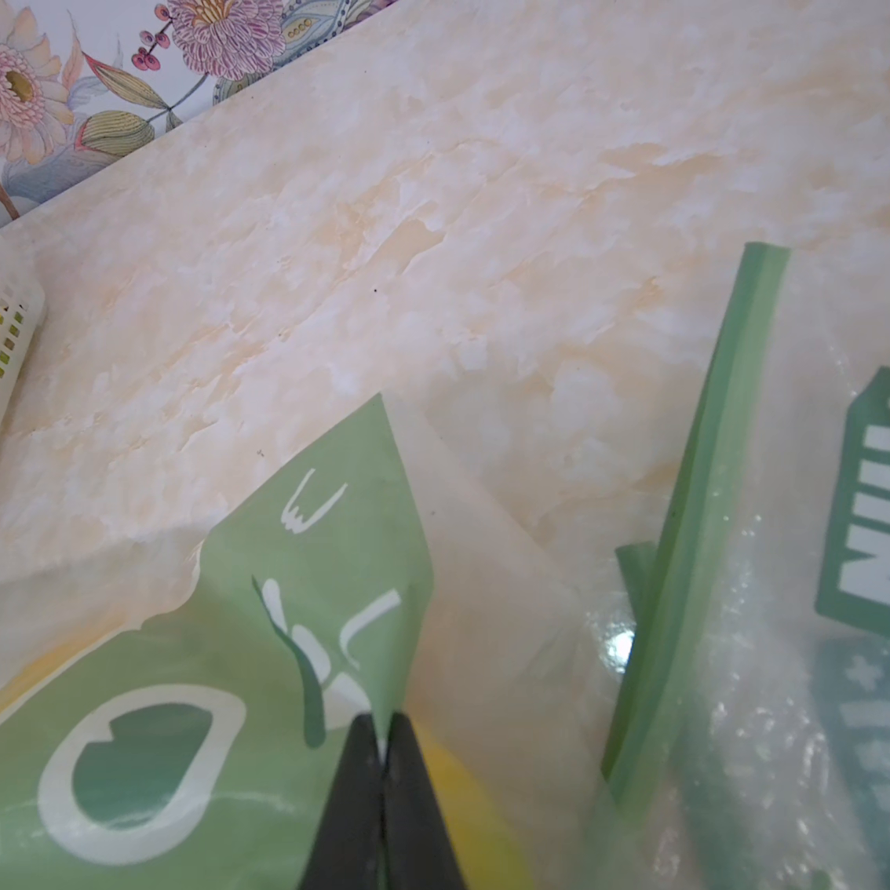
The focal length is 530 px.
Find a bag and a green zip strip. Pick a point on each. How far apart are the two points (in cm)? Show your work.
Bag: pixel (886, 743), depth ≈ 13.8 cm
Green zip strip: pixel (713, 485), depth ≈ 15.4 cm
Difference in the image plane ≈ 7.2 cm
Depth difference = 15.4 − 13.8 = 1.6 cm
Total distance = √(difference in the image plane² + depth difference²) = √(7.2² + 1.6²) = 7.4 cm
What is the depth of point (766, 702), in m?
0.150
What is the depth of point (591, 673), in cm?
17.1
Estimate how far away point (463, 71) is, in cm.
31.2
